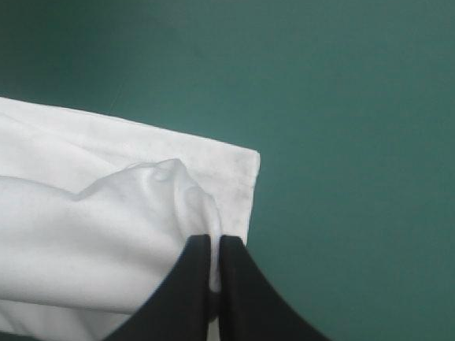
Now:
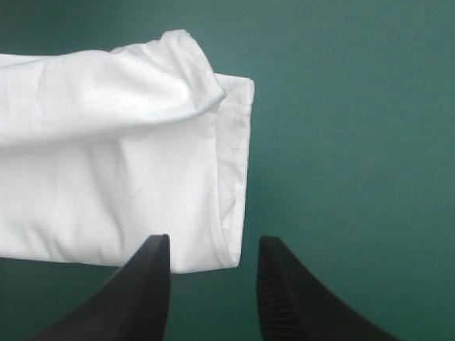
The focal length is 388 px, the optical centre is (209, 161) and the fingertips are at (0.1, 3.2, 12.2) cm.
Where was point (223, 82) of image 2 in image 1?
[229, 152]
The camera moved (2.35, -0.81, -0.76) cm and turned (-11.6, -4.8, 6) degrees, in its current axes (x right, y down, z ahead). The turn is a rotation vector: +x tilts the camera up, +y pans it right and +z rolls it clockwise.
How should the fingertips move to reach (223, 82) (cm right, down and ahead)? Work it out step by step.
Match in image 1: (229, 152)
Lens distortion: small
Without the rotation = (229, 152) rotated by (11.6, 4.8, -6) degrees = (258, 68)
Shift in x = 258 - 223 = 35 px
Pixels from centre = 258 - 209 = 49 px
Depth = (focal length · move right - pixels from centre · move ahead) / shift = (388 · 2.35 - 49 · (-0.76)) / 35 = (911.8 - (-37.24)) / 35 = 949.04 / 35 = 27.1 cm
Right of the camera = (x - centre x) · depth / focal length = (223 - 209) · 27.1 / 388 = 1.0 cm
Down from the camera = (y - centre y) · depth / focal length = (82 - 161) · 27.1 / 388 = -5.5 cm
Offset = (right, down, depth) - fingertips = (1.0, -5.5, 27.1) - (0.1, 3.2, 12.2) = (0.9, -8.7, 14.9) cm
Between the fingers? no
